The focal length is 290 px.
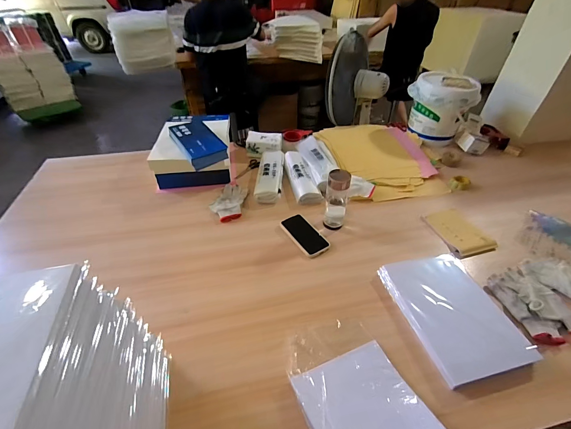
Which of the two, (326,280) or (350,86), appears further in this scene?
(350,86)

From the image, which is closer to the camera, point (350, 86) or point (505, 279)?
point (505, 279)

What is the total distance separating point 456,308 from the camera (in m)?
0.664

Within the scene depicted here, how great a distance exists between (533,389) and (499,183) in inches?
43.25

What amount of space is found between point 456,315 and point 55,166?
1.385 meters

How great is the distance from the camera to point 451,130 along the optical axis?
1275mm

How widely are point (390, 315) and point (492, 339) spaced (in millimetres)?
211

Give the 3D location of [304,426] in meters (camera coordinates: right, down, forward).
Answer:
(0.034, 0.376, 0.510)

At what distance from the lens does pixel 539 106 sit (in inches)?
49.42

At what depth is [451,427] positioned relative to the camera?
541mm

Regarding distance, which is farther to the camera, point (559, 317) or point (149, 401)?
point (559, 317)

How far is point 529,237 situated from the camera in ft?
2.929

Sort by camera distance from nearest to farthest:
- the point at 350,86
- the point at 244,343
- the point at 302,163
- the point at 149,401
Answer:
1. the point at 149,401
2. the point at 244,343
3. the point at 302,163
4. the point at 350,86

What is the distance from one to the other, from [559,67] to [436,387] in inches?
53.52

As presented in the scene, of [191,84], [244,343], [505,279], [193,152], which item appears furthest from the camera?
[191,84]

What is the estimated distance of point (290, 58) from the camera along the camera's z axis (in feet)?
7.888

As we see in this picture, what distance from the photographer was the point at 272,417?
20.67 inches

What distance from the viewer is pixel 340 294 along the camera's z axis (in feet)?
2.414

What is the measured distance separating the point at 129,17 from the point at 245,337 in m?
2.240

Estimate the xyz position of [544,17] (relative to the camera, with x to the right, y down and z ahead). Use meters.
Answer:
(1.057, -0.806, 1.176)

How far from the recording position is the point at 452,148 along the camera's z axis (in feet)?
4.277

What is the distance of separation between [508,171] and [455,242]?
77.6 cm

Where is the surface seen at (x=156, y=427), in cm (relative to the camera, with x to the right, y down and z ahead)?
(-21.9, 36.3, 49.1)
